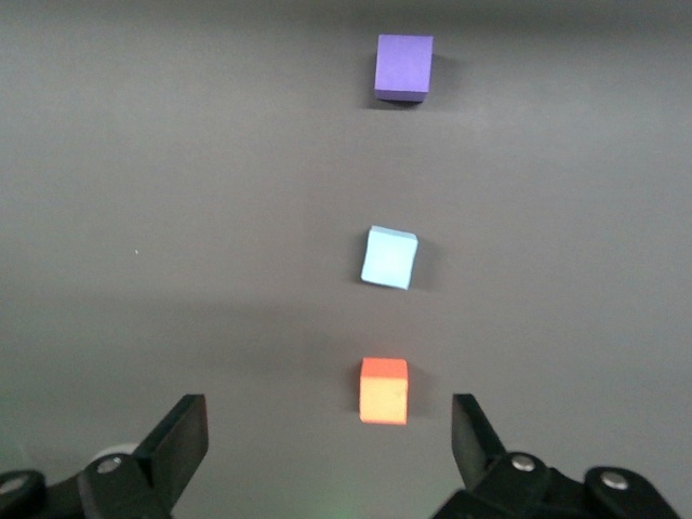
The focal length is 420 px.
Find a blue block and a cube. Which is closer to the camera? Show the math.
Blue block: pixel (390, 253), depth: about 53.6 cm
Cube: pixel (404, 56), depth: about 47.2 cm
Comparison: 47.2 < 53.6
Closer: cube
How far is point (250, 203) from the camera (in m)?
0.578
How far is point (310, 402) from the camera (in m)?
0.624
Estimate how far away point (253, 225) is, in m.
0.583
